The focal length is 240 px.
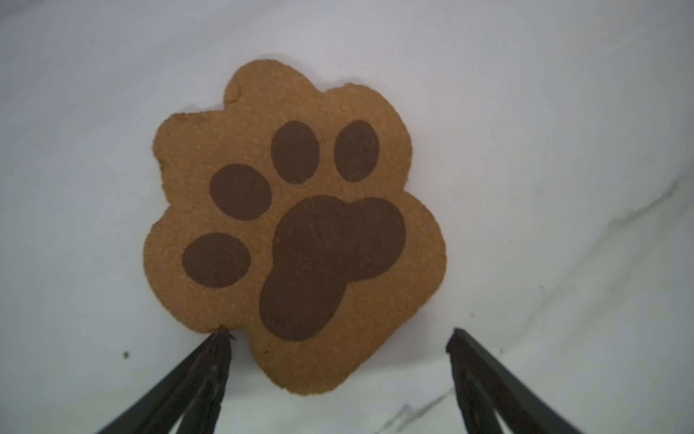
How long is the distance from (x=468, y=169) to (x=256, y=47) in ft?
0.363

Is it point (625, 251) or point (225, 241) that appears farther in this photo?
point (625, 251)

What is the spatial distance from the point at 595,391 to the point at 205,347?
0.172m

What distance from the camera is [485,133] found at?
0.382 feet

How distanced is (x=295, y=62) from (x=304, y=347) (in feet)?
0.377

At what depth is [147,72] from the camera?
4.07 inches

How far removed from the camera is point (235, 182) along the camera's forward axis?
98 millimetres

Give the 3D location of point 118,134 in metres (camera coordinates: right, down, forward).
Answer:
(-0.091, -0.027, 0.100)

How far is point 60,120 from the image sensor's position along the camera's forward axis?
9.8 centimetres

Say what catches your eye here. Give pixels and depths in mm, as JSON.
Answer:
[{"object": "brown paw coaster", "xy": [293, 225], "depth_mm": 99}]

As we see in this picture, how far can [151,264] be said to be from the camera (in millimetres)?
92

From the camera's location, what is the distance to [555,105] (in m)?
0.122

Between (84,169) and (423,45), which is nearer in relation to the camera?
(84,169)

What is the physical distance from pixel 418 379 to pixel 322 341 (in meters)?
0.047

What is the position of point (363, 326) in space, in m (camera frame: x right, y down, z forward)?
(0.010, 0.046, 0.100)

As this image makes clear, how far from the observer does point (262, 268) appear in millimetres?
97

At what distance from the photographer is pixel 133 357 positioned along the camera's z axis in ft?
0.309
